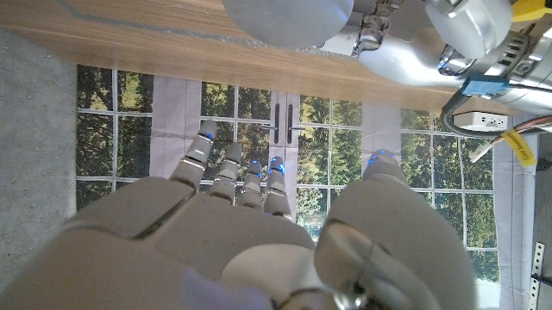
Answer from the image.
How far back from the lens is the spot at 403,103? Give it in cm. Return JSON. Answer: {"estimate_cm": 64.0}
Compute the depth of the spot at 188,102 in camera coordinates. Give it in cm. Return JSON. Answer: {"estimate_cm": 60.9}
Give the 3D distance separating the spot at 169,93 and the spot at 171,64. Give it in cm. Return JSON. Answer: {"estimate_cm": 12.1}
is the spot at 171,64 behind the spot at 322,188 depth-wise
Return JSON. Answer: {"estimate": false}
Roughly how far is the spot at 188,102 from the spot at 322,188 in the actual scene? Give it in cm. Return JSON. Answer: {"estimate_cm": 50.2}
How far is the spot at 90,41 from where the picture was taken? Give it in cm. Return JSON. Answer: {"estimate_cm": 43.1}
